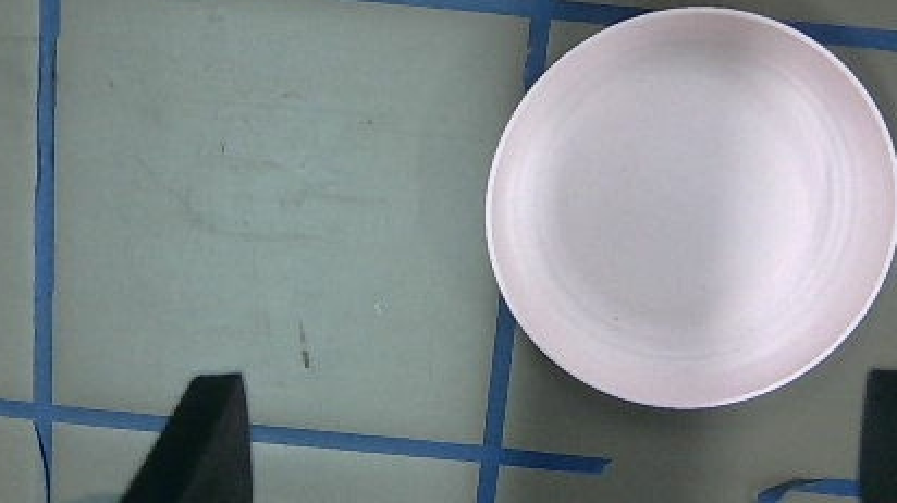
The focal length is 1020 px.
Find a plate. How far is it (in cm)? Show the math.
Position in the image: (695, 186)
Opposite edges: (546, 354), (838, 62)
Size in the image = √((838 − 546)² + (354 − 62)²) = 413 px
True size ≈ 19.6 cm
Depth = focal length × true size / size in the image = 1020 × 19.6 / 413 = 48.4 cm
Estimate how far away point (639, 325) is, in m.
0.517
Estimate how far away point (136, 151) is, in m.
0.509
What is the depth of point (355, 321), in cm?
52.6
